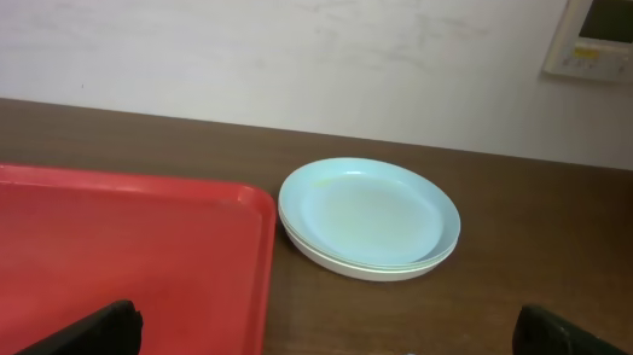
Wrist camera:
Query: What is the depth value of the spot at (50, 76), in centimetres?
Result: 59.7
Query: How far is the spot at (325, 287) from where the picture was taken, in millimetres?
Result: 338
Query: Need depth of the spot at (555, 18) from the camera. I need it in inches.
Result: 21.5
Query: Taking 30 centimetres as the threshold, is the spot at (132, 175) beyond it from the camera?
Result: Yes
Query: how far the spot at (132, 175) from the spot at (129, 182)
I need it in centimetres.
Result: 0.8
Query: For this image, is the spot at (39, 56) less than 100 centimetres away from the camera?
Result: Yes
